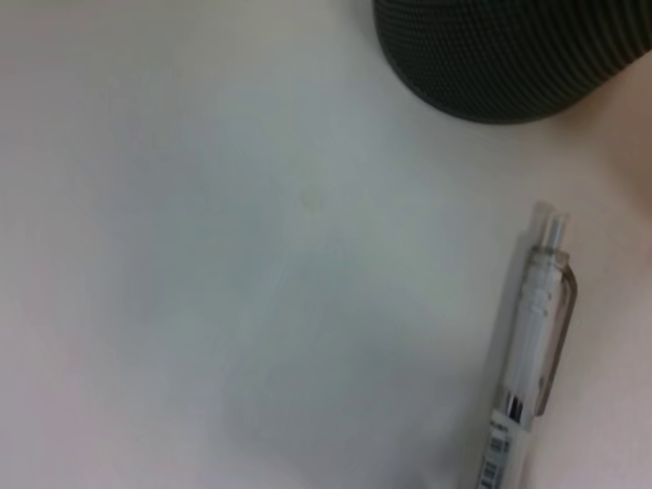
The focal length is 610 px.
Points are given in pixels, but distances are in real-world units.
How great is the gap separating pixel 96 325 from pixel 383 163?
0.102 meters

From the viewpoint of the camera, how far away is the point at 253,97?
19.3 cm

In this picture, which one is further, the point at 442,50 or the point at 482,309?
the point at 482,309

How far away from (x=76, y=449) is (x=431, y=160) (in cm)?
14.1

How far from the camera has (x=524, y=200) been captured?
18.9 cm

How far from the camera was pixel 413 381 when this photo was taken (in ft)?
0.619

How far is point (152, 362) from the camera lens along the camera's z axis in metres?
0.191

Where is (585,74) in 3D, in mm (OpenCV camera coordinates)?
(60, -41, 149)

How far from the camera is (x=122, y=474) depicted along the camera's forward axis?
7.51 inches

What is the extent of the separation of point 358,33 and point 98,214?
98 millimetres

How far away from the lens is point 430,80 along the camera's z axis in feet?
0.573

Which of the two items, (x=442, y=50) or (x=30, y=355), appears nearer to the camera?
(x=442, y=50)

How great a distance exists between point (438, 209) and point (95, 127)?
0.110 meters

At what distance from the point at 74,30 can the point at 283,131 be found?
7.3 centimetres

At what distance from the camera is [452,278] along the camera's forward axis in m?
0.189

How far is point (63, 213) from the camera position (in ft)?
0.635

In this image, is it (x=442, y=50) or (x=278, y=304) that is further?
(x=278, y=304)

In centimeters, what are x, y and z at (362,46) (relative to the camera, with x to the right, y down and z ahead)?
(0.9, -6.2, 19.2)

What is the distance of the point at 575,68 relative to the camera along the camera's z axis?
144mm

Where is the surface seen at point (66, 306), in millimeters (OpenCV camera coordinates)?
(-82, 19, 193)

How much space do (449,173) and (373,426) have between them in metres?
0.081
